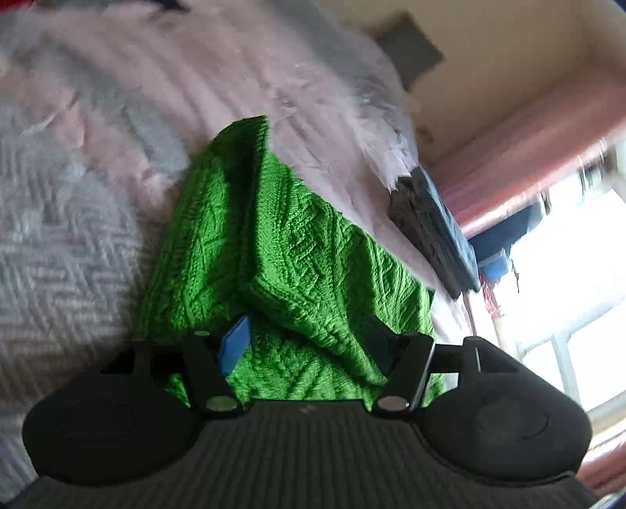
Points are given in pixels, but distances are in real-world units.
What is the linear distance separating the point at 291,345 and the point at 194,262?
0.08 metres

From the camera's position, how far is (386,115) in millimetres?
1216

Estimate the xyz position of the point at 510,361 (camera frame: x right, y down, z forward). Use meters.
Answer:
(0.061, 0.033, 0.068)

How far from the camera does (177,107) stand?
22.5 centimetres

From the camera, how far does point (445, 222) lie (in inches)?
24.07

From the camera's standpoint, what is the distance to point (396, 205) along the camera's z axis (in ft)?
2.15

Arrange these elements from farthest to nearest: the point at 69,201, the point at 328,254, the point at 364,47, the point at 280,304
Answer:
1. the point at 364,47
2. the point at 328,254
3. the point at 280,304
4. the point at 69,201

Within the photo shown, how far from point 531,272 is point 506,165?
35.41 inches

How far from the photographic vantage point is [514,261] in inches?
66.07

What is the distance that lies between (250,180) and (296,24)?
119.7 cm

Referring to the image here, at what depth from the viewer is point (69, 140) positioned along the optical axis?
0.12 m

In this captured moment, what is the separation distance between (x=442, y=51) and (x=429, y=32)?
0.515 feet

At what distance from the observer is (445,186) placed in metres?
1.79

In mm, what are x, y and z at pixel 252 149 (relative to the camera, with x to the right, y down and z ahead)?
(-44, -80, 219)

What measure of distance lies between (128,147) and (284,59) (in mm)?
614

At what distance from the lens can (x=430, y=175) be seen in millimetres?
2055

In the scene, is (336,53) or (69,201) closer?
(69,201)

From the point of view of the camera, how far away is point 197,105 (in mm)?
257

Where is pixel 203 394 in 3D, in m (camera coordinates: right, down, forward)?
(-0.025, 0.035, 0.062)

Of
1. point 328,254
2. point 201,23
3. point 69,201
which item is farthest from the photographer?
point 201,23

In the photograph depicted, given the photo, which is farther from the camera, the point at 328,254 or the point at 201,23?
the point at 201,23

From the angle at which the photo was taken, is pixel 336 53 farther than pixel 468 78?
No

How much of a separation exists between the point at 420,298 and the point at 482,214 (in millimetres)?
1437
